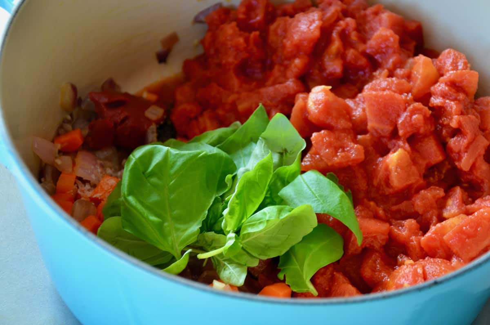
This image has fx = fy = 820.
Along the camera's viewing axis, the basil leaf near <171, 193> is 36 centimetres out.
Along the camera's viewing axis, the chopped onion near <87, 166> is 43 centimetres out.
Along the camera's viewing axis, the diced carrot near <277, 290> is 36 centimetres out.
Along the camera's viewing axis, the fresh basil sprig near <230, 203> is 35 centimetres out.
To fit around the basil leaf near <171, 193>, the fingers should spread 5 centimetres.
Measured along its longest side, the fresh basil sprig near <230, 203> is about 11 centimetres.
